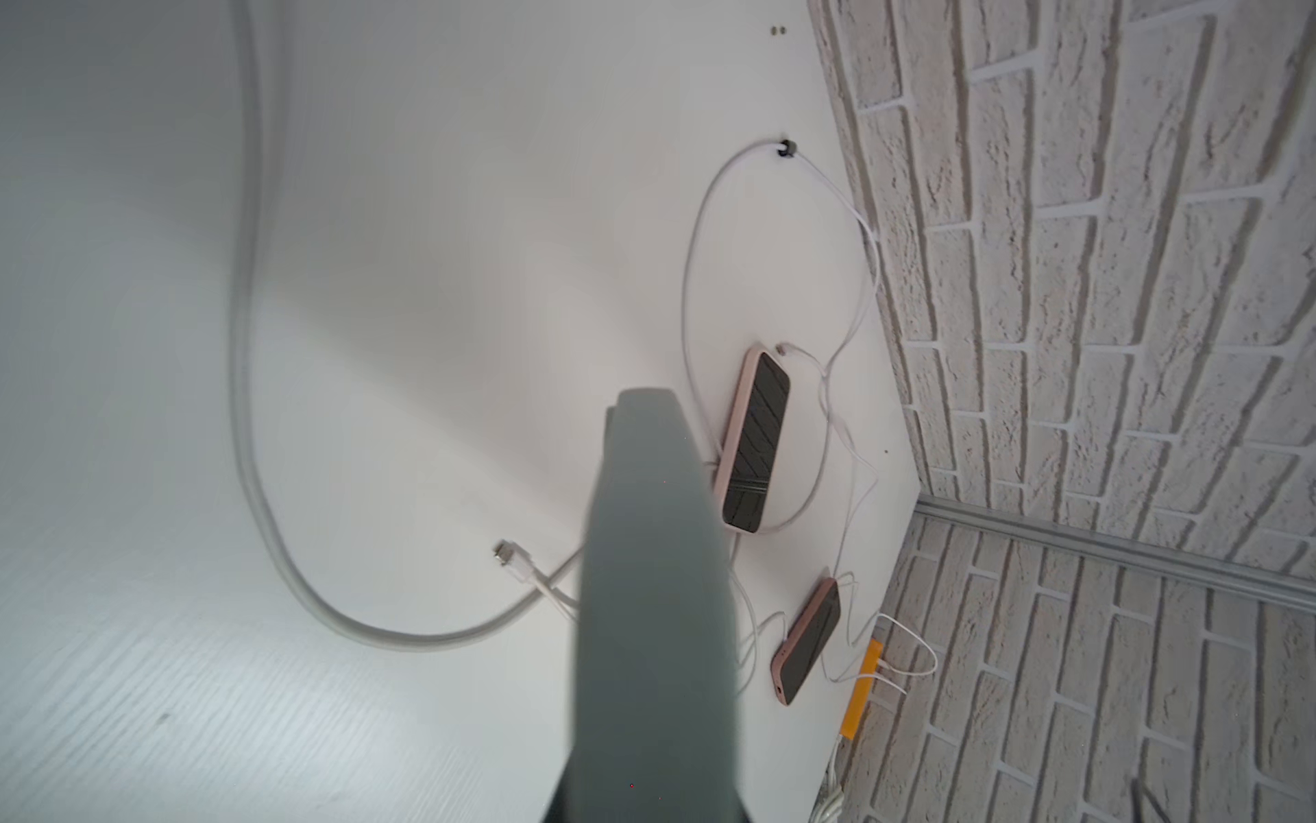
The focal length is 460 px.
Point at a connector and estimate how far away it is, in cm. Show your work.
Location: (514, 558)
Opposite edges: (498, 543), (534, 578)
Apparent size = sqrt((534 - 498)**2 + (578 - 543)**2) = 50 px
Actual size ~ 3.1 cm
Distance from the camera = focal length * actual size / apparent size = 460 * 3.1 / 50 = 28.5 cm
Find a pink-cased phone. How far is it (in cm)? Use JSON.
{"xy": [756, 350], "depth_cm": 40.9}
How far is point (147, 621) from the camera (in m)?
0.17
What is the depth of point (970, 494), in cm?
80.5
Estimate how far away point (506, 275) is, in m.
0.25
